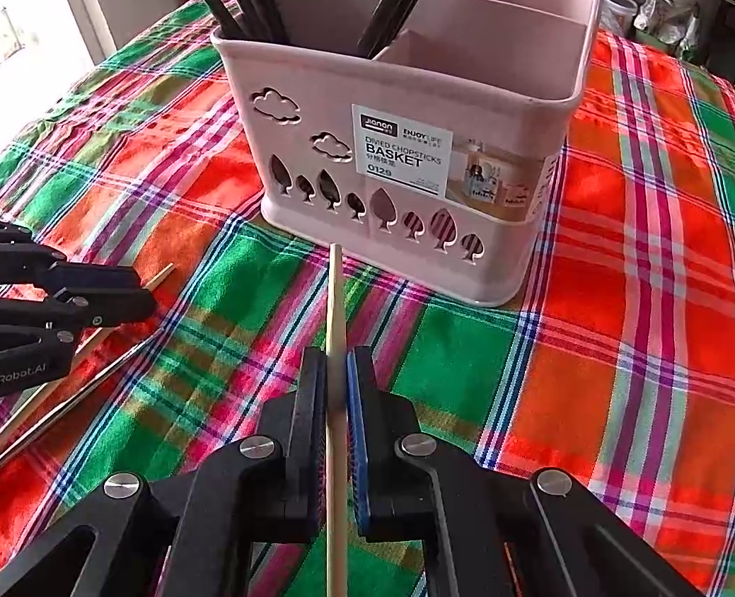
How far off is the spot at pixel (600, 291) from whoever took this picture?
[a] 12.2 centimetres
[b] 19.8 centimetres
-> [b]
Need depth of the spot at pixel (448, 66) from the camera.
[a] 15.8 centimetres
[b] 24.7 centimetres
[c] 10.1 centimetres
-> [a]
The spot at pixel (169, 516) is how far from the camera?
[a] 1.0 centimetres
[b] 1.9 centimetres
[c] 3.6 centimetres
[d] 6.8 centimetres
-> [d]
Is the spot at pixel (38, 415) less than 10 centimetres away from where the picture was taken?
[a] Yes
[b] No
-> [b]
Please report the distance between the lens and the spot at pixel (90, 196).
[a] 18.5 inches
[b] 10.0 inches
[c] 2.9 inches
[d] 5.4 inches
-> [b]
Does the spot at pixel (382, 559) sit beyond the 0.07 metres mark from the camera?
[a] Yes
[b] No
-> [a]
